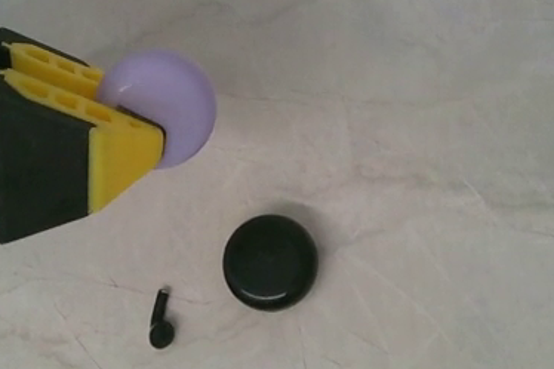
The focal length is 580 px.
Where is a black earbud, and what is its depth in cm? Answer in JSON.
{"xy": [162, 328], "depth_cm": 31.5}
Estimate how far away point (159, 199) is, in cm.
34.2
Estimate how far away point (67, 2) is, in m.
0.403
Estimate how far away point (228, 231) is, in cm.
32.2
